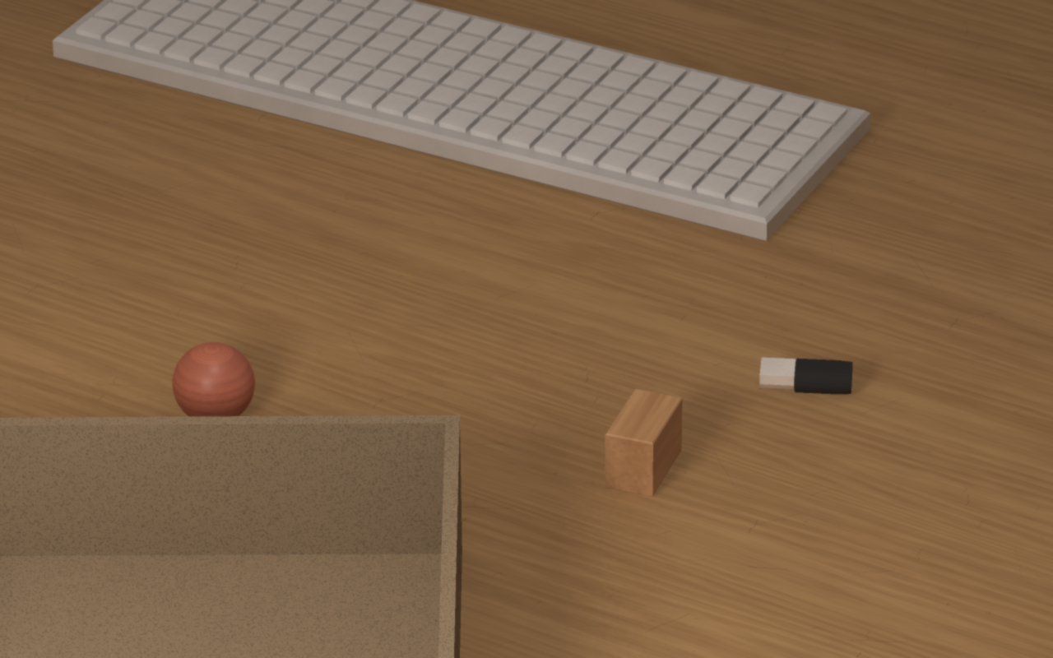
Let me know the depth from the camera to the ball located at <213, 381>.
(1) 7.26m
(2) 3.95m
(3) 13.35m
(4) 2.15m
(4)
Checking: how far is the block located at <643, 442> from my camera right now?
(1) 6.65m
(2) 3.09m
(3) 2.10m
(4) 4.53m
(3)
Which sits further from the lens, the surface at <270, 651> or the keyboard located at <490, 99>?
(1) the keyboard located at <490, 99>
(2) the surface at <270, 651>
(1)
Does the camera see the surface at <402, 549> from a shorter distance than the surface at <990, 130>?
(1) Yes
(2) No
(1)
